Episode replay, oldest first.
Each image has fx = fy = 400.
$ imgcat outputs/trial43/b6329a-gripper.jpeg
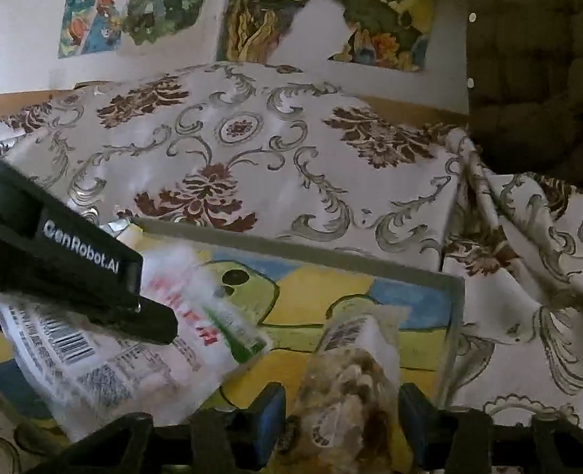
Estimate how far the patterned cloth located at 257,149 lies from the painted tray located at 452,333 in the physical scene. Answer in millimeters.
374mm.
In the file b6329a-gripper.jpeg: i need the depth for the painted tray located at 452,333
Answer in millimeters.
252mm.
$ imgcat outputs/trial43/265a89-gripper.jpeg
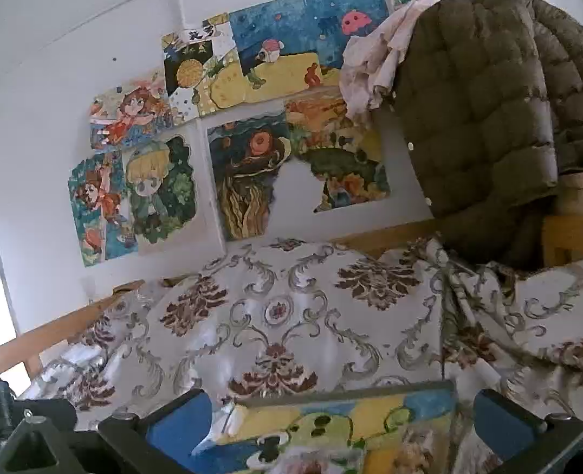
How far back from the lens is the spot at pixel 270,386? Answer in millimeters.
632mm.
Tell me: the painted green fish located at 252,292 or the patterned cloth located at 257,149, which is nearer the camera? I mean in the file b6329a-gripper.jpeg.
The painted green fish.
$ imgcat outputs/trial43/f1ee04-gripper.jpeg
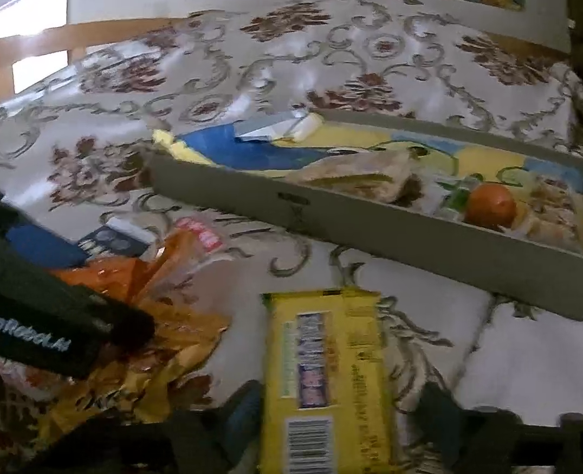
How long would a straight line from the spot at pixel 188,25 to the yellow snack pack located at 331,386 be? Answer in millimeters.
1032mm.
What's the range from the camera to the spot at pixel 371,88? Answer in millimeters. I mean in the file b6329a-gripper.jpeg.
975mm.
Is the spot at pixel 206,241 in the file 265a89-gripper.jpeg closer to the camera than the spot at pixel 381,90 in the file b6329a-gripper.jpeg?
No.
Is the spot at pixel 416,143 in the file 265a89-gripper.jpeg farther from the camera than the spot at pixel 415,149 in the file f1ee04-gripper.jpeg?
Yes.
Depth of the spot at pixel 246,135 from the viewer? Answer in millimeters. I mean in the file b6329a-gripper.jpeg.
556mm.
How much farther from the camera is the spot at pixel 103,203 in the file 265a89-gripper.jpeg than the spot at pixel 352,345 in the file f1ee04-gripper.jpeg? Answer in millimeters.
1180mm.
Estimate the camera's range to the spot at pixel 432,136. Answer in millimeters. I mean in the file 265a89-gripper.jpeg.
849mm.
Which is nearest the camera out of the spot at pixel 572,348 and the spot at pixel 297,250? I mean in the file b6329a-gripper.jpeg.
The spot at pixel 572,348.
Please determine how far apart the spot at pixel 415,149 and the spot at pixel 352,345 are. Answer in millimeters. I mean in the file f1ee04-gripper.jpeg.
321mm.
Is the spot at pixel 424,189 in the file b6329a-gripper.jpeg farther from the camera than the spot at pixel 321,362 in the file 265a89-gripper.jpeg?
No.
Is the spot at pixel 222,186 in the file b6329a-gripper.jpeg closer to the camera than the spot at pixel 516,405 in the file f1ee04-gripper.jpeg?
No.
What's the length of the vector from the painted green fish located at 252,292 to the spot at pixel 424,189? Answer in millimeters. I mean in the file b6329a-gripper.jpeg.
280mm.
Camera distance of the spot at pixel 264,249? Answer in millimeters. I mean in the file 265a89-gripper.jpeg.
959mm.
